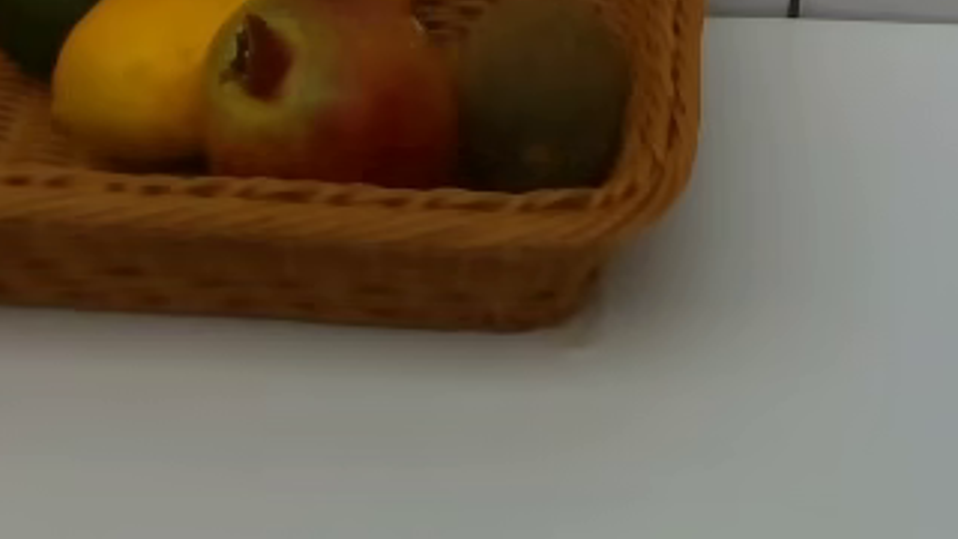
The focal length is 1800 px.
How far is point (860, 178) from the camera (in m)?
0.616
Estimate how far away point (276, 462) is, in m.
0.518
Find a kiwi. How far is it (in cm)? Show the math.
Location: (540, 67)
Edge pixels: (459, 91), (627, 91)
Size in the image = 627 - 459 = 168 px
Real size ≈ 5.2 cm
Depth = focal length · real size / size in the image = 1800 · 5.2 / 168 = 55.7 cm
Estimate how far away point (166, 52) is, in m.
0.554
